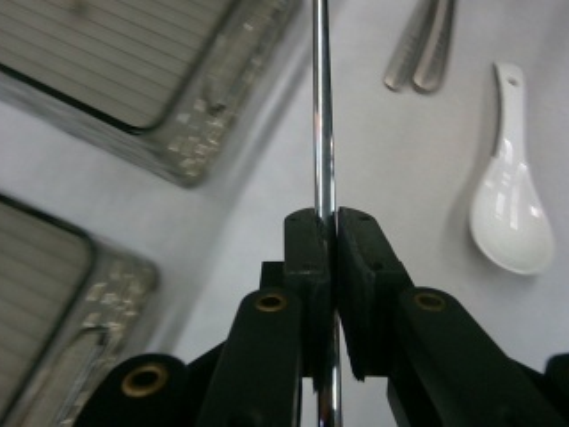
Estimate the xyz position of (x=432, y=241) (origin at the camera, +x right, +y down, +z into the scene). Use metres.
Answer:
(0.083, 0.015, 0.214)

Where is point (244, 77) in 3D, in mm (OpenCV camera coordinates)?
(-22, -74, 210)

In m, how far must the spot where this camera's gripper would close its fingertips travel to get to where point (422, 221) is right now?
0.122

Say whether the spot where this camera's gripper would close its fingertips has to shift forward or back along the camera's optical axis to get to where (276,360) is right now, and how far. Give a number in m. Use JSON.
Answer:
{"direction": "back", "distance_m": 0.058}

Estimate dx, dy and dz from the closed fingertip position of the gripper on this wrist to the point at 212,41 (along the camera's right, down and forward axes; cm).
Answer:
(-4.2, -7.8, 4.6)

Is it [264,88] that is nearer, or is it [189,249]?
[189,249]

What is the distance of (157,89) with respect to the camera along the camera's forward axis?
0.782 ft

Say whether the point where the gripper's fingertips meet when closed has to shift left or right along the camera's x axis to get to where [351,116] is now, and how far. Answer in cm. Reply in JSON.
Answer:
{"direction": "right", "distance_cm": 2.8}

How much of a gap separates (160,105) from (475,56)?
0.199 metres

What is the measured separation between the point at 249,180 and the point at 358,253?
0.502 feet

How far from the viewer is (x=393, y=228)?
21.6cm

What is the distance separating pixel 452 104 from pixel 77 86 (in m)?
0.231

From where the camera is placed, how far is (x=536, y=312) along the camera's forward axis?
203 mm

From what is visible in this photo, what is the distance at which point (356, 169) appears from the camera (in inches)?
8.84

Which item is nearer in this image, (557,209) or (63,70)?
(557,209)

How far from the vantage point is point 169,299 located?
0.210 meters

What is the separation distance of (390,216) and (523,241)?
73mm

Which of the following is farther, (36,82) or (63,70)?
(63,70)

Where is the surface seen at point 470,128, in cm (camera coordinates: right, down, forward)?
(11.2, -5.1, 22.9)

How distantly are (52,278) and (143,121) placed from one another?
102 millimetres

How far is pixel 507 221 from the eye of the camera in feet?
0.706

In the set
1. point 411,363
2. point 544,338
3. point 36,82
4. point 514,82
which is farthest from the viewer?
point 514,82

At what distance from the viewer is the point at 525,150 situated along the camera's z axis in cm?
22.5

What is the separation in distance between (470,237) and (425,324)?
174 millimetres

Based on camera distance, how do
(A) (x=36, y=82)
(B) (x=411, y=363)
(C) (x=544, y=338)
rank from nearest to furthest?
(B) (x=411, y=363), (A) (x=36, y=82), (C) (x=544, y=338)

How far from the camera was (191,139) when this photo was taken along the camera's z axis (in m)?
0.183

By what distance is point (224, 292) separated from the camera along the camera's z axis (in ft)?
0.690
